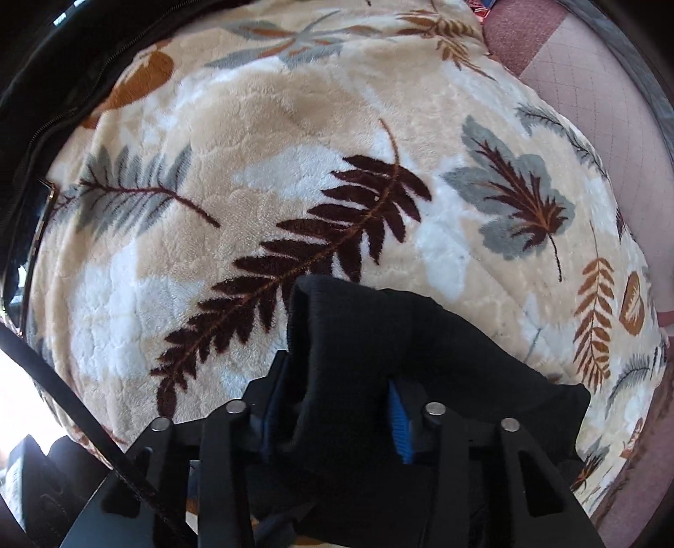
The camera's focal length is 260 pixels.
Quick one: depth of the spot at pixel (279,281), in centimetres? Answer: 14.2 cm
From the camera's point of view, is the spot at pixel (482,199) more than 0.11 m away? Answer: yes
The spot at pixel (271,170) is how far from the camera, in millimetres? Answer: 137 mm
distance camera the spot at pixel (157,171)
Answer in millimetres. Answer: 126 mm
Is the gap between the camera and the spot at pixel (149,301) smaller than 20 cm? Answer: yes
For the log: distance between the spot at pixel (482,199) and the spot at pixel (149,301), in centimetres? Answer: 23.3 cm
